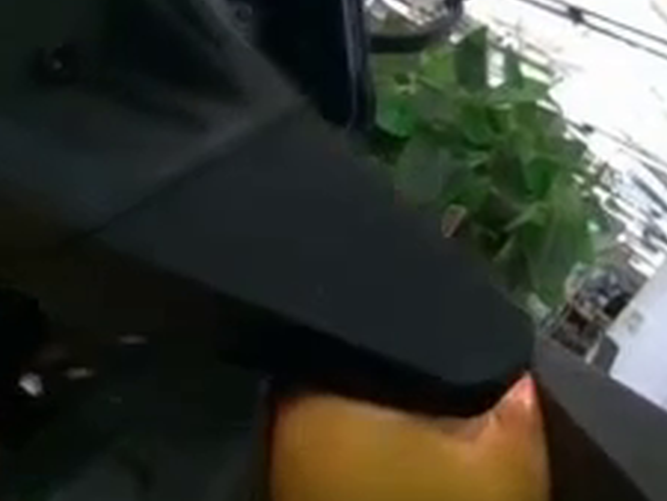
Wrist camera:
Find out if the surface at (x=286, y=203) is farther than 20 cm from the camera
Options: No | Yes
No
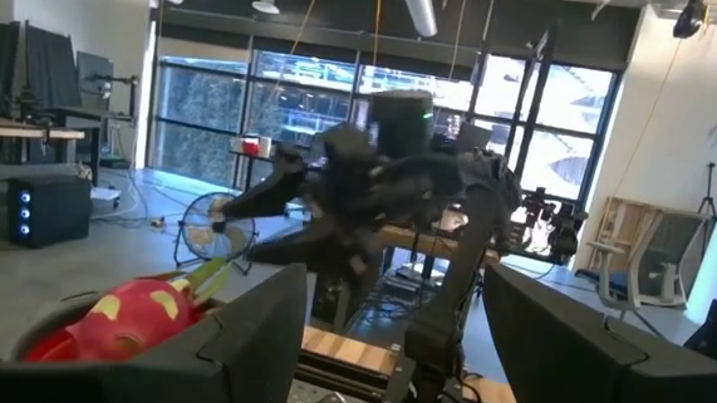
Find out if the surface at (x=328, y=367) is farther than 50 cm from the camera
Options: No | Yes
Yes
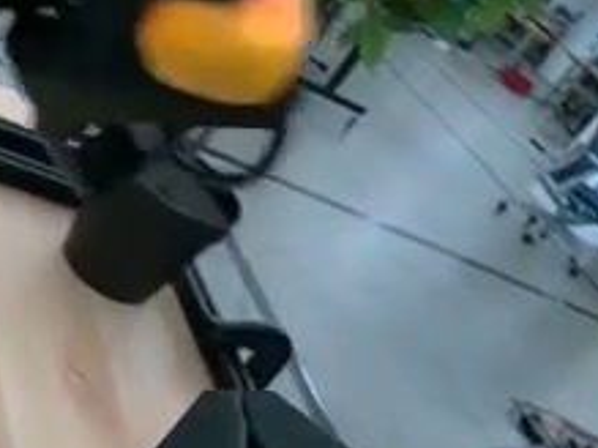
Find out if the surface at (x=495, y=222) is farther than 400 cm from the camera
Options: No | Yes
Yes
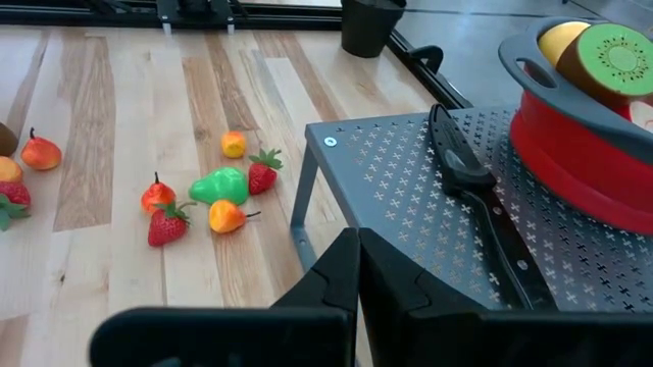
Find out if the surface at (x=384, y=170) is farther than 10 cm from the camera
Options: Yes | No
Yes
